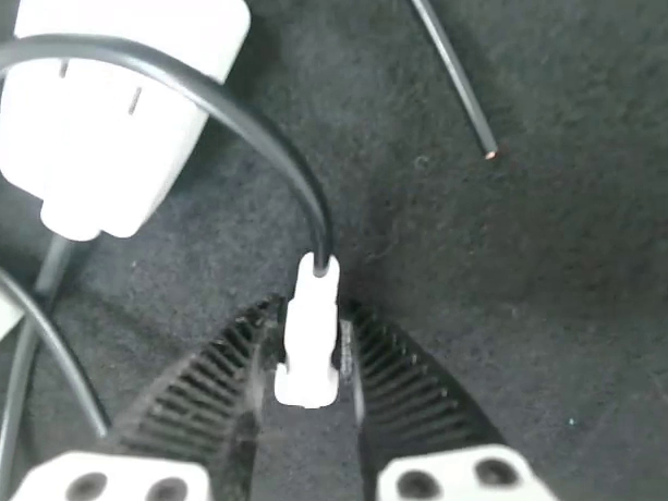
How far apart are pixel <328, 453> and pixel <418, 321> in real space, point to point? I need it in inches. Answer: 2.1
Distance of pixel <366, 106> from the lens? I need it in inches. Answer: 3.9
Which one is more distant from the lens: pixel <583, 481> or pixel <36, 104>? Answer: pixel <583, 481>
